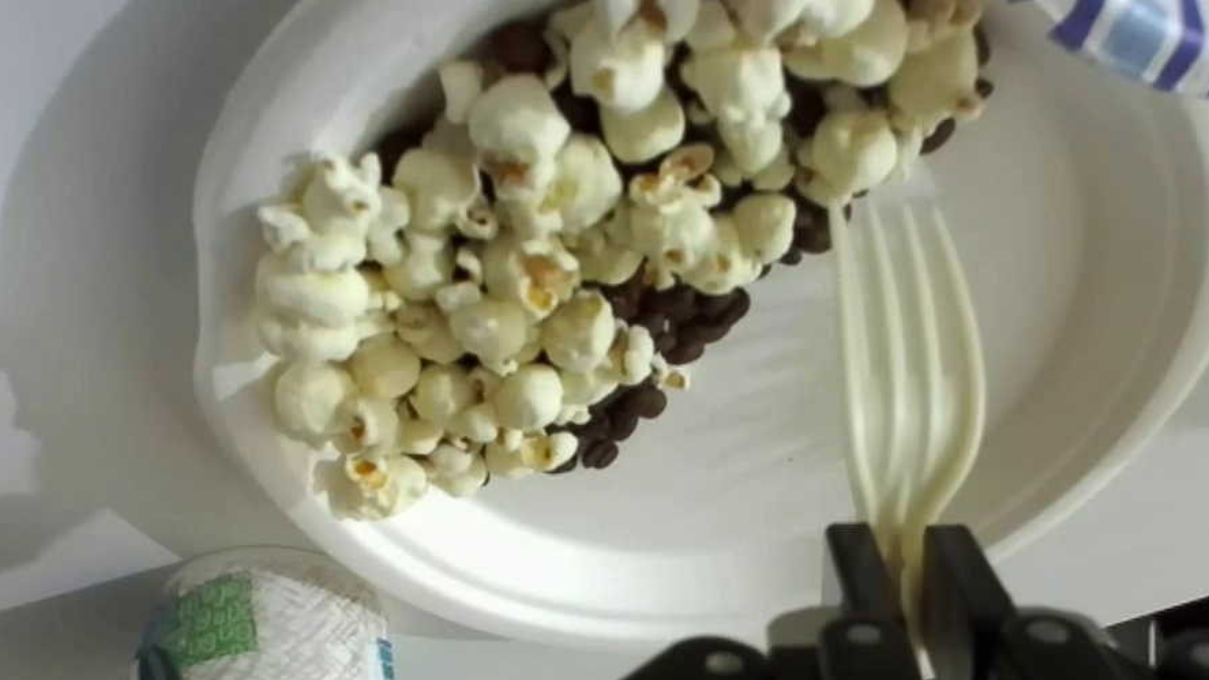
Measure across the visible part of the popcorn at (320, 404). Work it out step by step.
True span ≈ 1.4 cm
Endpoints: (274, 404), (349, 404)
Span in the image = 349 - 274 = 75 px
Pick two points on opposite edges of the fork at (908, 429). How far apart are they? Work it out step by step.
True span ≈ 2.3 cm
Endpoints: (847, 434), (982, 425)
Span in the image = √((982 - 847)² + (434 - 425)²) = 135 px
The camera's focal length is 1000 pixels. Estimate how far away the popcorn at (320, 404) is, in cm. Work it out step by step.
Distance = focal length · true span / span in the image = 1000 · 1.4 / 75 = 18.7 cm
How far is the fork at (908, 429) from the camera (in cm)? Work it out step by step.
Distance = focal length · true span / span in the image = 1000 · 2.3 / 135 = 17.0 cm
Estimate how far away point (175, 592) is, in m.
0.260
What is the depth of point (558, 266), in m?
0.177
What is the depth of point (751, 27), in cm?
15.2
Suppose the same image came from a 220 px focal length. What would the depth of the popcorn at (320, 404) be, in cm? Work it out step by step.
Distance = focal length · true span / span in the image = 220 · 1.4 / 75 = 4.1 cm
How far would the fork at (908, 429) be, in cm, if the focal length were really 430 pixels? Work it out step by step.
Distance = focal length · true span / span in the image = 430 · 2.3 / 135 = 7.3 cm
